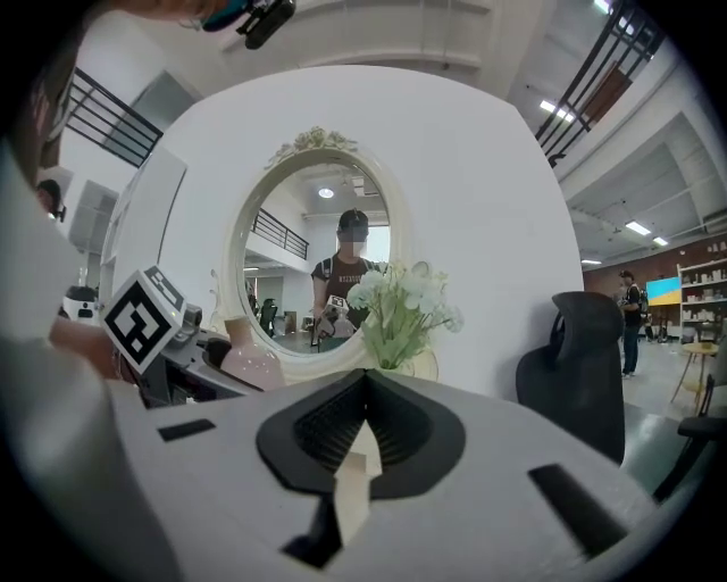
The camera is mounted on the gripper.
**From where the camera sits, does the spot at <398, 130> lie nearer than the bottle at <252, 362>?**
Nope

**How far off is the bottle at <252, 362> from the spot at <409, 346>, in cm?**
Close to 21.4 cm.

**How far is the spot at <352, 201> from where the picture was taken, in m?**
0.428 m, roughly.

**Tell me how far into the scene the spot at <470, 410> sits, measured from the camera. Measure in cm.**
Approximately 5.5 cm.

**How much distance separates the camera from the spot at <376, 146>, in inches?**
15.9 in.

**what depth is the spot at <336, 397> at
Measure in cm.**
Roughly 7.5 cm from the viewpoint.

